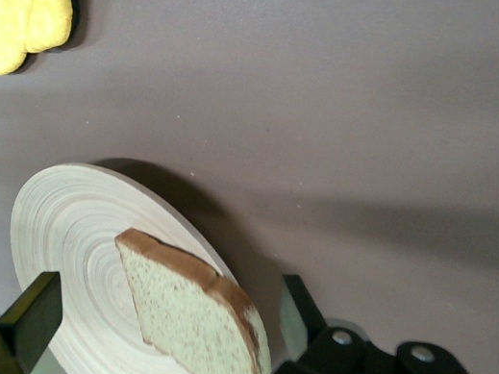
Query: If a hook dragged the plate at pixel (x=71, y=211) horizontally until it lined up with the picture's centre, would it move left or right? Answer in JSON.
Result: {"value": "right"}
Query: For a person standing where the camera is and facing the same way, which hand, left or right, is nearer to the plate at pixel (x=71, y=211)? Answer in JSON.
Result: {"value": "left"}
